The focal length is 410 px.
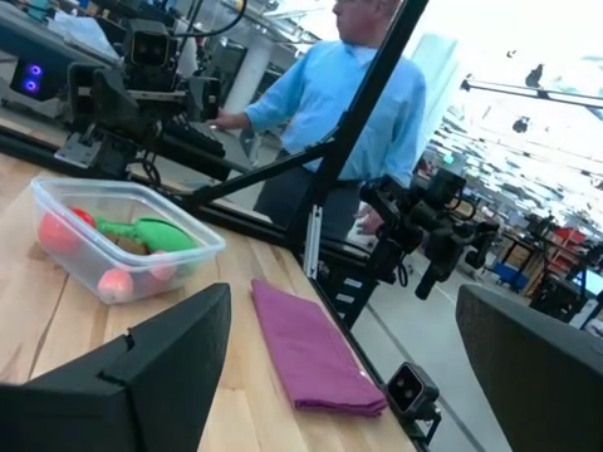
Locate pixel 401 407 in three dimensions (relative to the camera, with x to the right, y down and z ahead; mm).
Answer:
(111, 201, 445)

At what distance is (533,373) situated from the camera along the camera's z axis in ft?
0.246

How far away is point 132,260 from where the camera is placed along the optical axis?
36.6cm

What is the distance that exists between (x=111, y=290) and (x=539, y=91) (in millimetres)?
4591

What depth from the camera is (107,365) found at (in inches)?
2.47

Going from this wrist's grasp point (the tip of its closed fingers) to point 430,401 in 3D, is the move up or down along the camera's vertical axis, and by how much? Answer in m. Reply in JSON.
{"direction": "down", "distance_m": 0.170}

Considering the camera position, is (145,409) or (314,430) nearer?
(145,409)

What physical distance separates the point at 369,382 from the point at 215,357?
416mm

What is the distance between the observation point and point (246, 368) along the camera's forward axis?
0.404 meters

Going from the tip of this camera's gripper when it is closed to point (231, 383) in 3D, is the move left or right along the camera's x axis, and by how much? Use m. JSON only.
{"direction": "left", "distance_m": 0.075}

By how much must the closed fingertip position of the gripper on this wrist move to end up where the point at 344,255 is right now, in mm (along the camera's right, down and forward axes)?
(87, 47, 819)

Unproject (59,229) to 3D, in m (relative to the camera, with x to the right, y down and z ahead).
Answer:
(-0.235, 0.003, 0.398)

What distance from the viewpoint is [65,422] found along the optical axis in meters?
0.045

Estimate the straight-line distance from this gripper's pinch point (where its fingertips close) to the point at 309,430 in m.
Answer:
0.302

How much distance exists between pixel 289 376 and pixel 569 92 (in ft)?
14.856

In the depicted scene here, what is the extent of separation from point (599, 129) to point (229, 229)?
4.207 meters

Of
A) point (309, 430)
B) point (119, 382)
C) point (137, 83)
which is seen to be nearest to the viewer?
point (119, 382)

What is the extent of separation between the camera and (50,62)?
0.874 m

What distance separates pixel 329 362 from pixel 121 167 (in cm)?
43.4

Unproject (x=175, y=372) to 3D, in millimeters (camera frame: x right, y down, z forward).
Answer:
(-22, 26, 72)

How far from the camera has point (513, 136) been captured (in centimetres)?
413.5

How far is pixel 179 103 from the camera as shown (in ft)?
1.768

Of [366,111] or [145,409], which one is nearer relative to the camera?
[145,409]

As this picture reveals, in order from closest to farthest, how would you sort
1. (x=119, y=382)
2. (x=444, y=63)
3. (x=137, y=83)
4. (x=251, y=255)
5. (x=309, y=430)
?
(x=119, y=382)
(x=309, y=430)
(x=137, y=83)
(x=251, y=255)
(x=444, y=63)

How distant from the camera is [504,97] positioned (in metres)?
4.175

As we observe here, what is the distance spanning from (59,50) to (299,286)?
0.722 m

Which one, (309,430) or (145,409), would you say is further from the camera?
(309,430)
